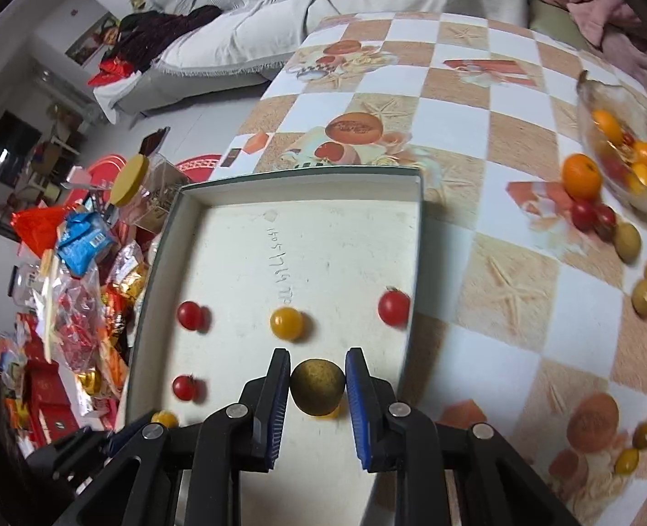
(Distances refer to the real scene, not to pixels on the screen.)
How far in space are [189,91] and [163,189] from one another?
1.267m

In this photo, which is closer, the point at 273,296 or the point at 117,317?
the point at 273,296

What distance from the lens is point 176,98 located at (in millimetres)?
1369

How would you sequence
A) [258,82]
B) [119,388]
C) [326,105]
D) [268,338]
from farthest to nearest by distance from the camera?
[258,82] → [119,388] → [326,105] → [268,338]

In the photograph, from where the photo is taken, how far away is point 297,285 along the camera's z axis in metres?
0.192

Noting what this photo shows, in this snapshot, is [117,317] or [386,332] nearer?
[386,332]

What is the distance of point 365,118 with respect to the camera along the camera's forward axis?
230 mm

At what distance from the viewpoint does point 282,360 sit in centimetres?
10.5

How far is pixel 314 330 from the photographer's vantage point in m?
0.177

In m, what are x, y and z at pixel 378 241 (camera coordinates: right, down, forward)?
(0.036, -0.015, 0.185)

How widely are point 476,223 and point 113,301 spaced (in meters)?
0.563

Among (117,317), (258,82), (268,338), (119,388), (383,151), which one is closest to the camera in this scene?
(268,338)

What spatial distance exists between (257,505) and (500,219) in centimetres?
26.9

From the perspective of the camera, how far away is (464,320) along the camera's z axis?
0.151 metres

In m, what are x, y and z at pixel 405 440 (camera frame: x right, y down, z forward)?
(0.022, 0.046, 0.061)

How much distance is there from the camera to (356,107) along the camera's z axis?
238 millimetres

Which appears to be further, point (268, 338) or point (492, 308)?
point (268, 338)

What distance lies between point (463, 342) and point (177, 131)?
1.899 m

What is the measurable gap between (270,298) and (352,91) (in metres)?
0.219

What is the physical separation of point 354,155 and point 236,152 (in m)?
0.135

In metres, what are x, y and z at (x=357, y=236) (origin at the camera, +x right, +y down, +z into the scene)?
(0.023, -0.018, 0.190)

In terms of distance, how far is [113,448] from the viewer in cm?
12.2

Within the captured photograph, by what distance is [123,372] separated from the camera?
1.117 ft
